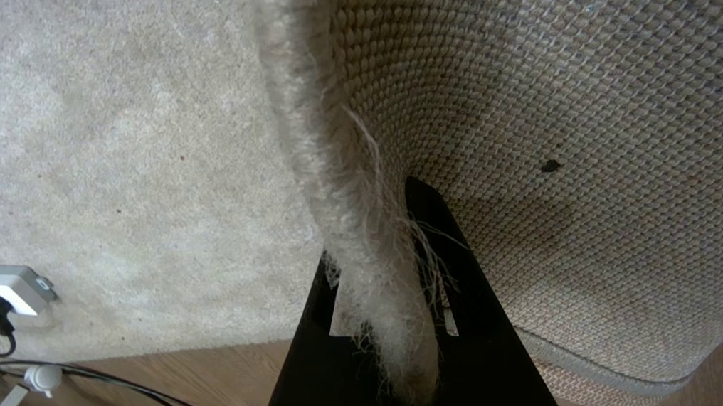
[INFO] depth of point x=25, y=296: 0.52 m
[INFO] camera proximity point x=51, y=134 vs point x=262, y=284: point x=51, y=134
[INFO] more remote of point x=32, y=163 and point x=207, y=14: point x=32, y=163
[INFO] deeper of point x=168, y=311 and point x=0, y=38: point x=168, y=311
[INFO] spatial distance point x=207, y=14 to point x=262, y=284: 0.26 m
